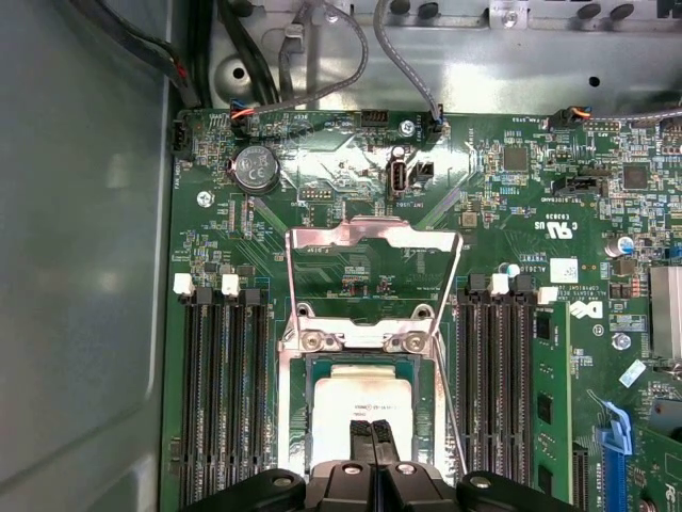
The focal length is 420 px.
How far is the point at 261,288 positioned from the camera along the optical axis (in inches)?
7.69

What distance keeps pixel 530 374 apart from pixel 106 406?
0.568 feet

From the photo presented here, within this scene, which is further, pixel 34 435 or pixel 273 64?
pixel 273 64

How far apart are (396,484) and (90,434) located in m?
0.106

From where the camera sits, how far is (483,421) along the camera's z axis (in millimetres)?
189

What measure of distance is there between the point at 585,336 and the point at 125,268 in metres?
0.203

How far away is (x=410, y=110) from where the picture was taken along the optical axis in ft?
0.706

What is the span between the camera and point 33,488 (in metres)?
0.114

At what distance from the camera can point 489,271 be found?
19.7cm

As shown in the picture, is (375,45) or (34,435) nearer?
(34,435)

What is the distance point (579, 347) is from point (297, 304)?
0.132 metres

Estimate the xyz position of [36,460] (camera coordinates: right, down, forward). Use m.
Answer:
(-0.083, 0.055, 0.115)

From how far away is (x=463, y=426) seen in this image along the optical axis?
190 mm

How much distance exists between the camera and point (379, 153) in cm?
20.0

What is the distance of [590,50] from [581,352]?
156 millimetres

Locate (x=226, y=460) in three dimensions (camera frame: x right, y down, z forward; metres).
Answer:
(-0.051, 0.089, 0.188)

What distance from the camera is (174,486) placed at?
18.7 cm

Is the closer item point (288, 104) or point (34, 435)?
point (34, 435)

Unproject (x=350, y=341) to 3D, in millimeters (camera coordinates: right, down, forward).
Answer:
(4, 36, 188)

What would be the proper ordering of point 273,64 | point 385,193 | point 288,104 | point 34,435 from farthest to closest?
1. point 273,64
2. point 385,193
3. point 288,104
4. point 34,435

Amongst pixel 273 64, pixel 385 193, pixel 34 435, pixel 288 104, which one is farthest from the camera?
pixel 273 64

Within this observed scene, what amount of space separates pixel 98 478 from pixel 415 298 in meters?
0.142

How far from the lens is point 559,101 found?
21.6 centimetres
